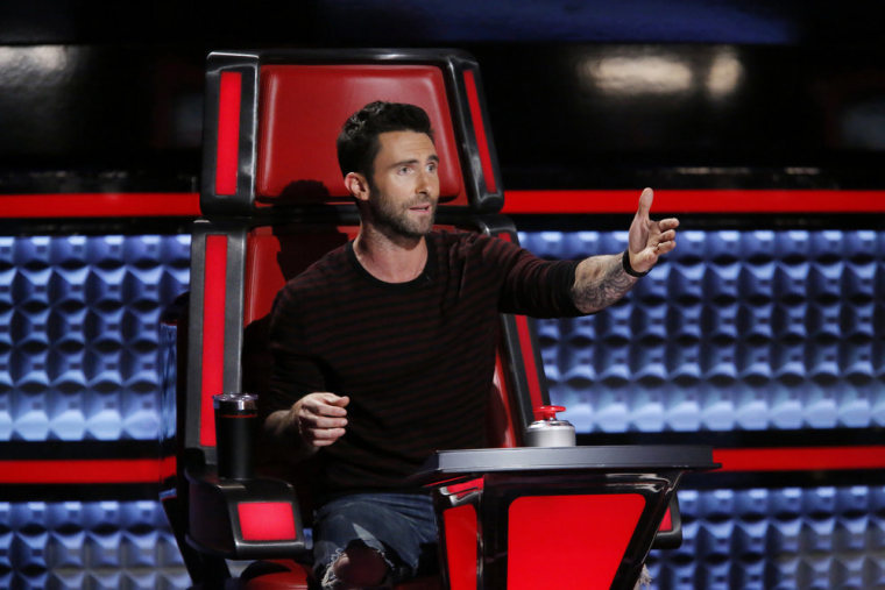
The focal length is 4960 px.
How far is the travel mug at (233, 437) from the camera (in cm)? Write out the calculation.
Edges: (235, 393), (235, 480)
Real size ≈ 15.5 cm
Apparent size = 480 − 393 = 87 px
Distance from the camera = focal length × real size ÷ apparent size = 4960 × 15.5 ÷ 87 = 883.7 cm
